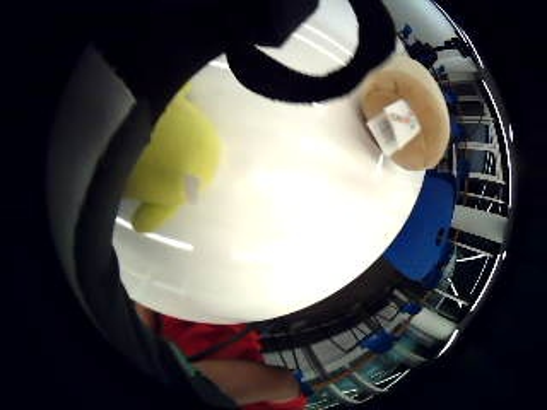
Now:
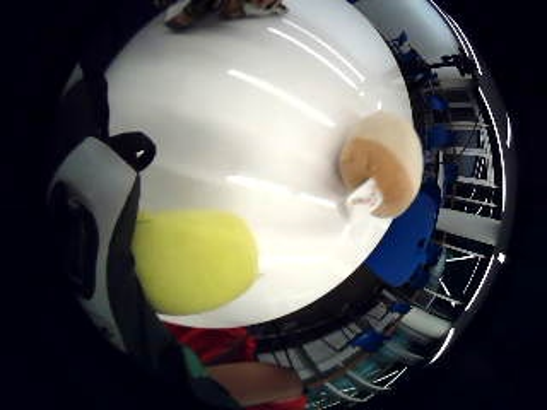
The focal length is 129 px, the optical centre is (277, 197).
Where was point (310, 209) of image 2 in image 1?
[338, 145]
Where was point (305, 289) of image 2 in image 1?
[330, 272]
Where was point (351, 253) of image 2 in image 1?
[383, 228]
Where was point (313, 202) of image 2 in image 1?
[341, 137]
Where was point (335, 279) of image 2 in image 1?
[365, 262]
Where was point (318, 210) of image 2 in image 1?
[348, 151]
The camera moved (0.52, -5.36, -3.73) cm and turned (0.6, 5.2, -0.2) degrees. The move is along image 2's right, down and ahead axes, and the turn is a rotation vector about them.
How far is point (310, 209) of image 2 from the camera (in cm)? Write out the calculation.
In image 1: (338, 145)
Lens distortion: too large to triangulate
Estimated depth ≈ 13.5 cm
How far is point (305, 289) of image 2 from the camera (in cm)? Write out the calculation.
In image 1: (330, 272)
Lens distortion: too large to triangulate
Estimated depth ≈ 16.2 cm
